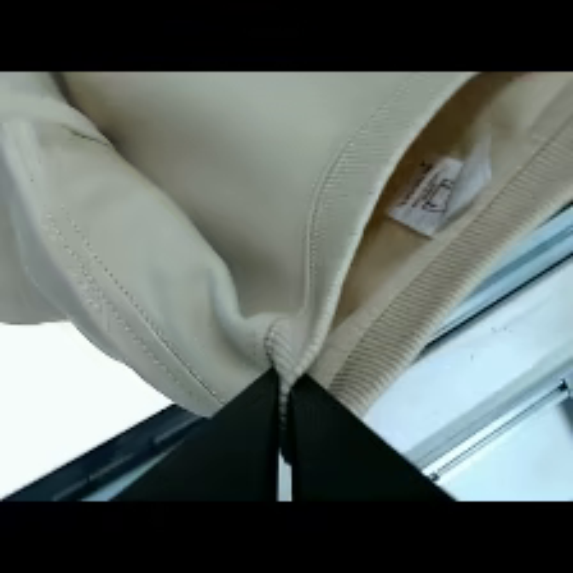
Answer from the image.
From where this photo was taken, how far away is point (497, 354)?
0.505 meters.
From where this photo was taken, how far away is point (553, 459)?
0.513 meters.
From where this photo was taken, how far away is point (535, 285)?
0.515 meters.
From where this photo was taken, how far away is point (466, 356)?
0.499 meters.
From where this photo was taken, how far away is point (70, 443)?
0.430 meters.
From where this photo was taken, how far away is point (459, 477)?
0.493 meters.
